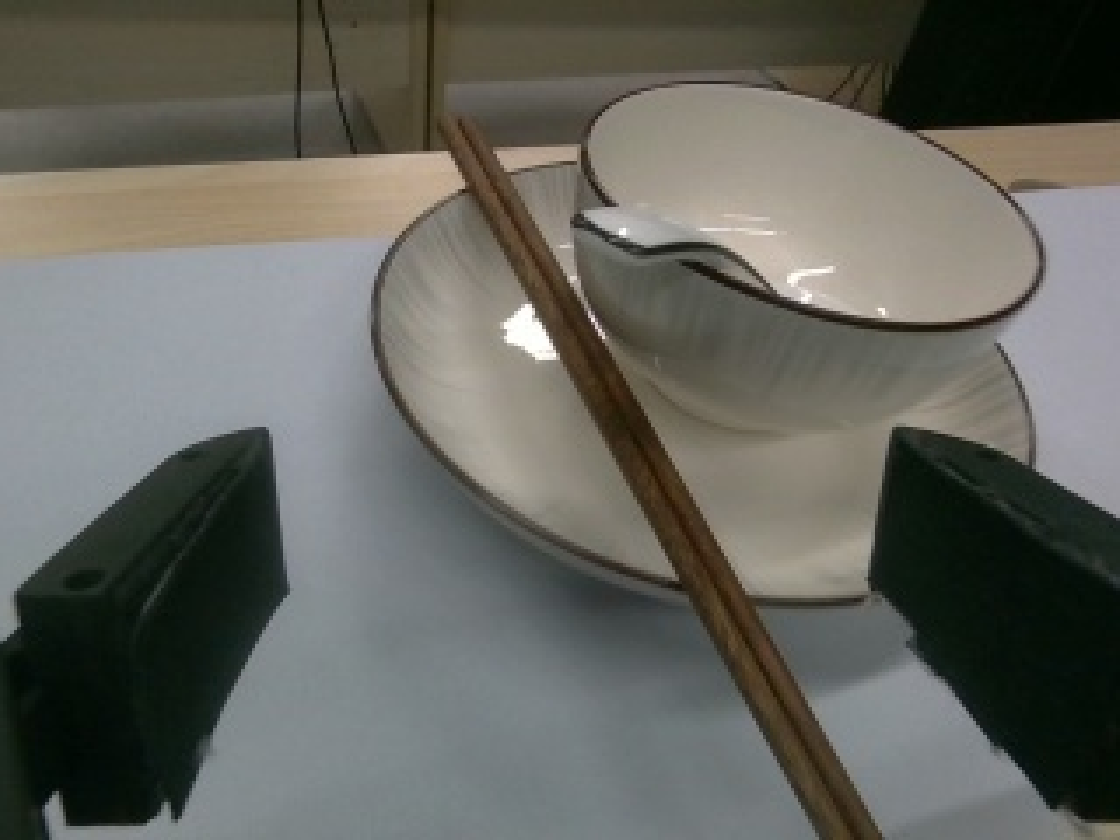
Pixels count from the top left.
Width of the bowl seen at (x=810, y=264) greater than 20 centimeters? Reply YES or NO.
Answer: NO
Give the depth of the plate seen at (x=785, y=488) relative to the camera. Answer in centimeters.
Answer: 20.6 centimeters
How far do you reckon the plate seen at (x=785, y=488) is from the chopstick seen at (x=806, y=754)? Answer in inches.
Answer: 3.7 inches
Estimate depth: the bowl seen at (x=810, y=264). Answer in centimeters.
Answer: 22.6 centimeters
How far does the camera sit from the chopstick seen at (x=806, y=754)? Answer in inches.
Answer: 4.9 inches
